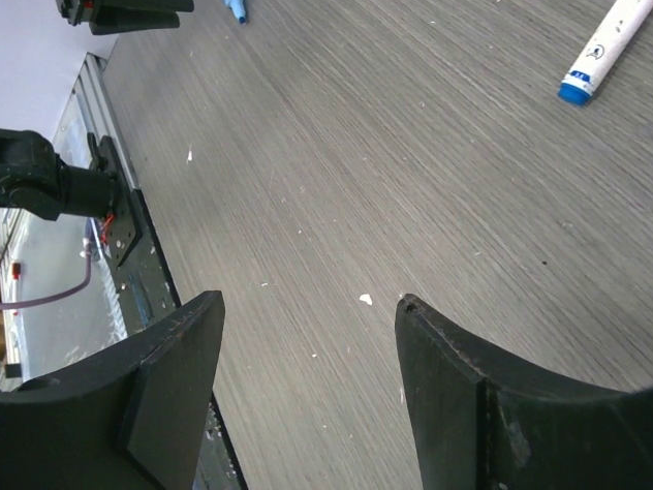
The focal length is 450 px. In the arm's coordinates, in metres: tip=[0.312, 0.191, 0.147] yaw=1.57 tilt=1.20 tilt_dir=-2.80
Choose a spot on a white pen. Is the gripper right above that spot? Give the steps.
White pen: pixel (586, 84)
Spot straight below the gripper: (469, 314)
Gap right in the picture ≈ 0.073 m
Gap up in the picture ≈ 0.103 m
Picture right, in the arm's axes = (cos(yaw), sin(yaw)) = (cos(1.57), sin(1.57)) = (0.001, 1.000)
Picture up, in the arm's axes = (-sin(yaw), cos(yaw)) = (-1.000, 0.001)
Move = gap right × picture right + gap up × picture up = 0.073 × (0.001, 1.000) + 0.103 × (-1.000, 0.001) = (-0.103, 0.073) m
Goal = tip + move = (0.312, 0.191) + (-0.103, 0.073) = (0.209, 0.264) m
Length of the move = √((-0.103)² + 0.073²) = 0.126 m
Lined up (within 0.02 m)? 0.126 ≥ 0.02, so no
